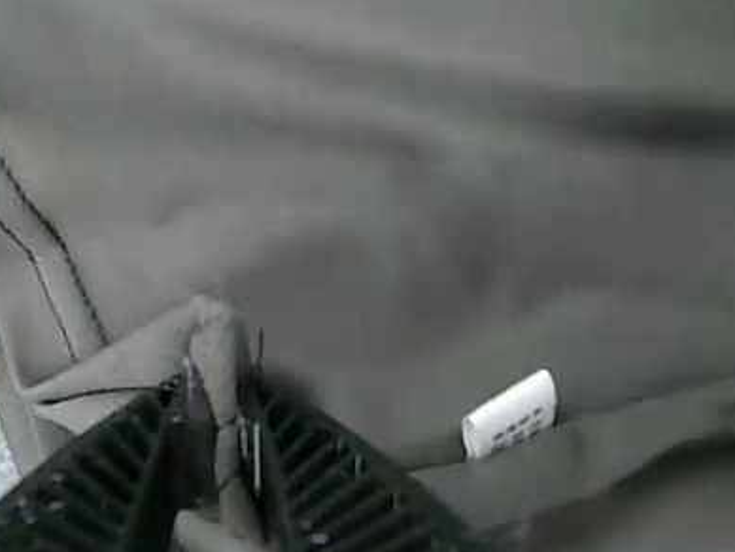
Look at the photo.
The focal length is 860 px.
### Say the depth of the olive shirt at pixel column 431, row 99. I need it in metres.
0.165 m, roughly.

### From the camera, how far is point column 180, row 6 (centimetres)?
15.7 cm.

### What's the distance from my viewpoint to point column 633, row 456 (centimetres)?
Roughly 16.5 cm from the viewpoint.

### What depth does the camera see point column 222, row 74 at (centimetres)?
15.9 cm, roughly.

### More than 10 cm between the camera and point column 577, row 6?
Yes

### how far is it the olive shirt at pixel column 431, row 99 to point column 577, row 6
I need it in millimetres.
My estimate is 33 mm.

